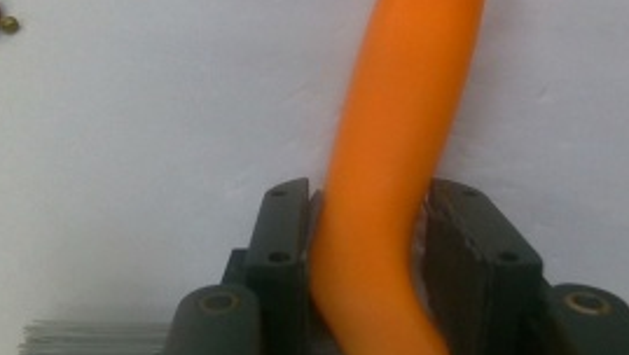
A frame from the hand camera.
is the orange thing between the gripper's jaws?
Yes, the orange piece sits between the two dark jaws.

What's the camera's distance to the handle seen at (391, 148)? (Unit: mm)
87 mm

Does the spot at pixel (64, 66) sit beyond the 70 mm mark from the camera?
yes

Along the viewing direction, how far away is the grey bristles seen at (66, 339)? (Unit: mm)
99 mm

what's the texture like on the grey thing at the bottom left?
It's made of many fine, thin strands lying side by side, like bristles.

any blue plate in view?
No, no blue plate.

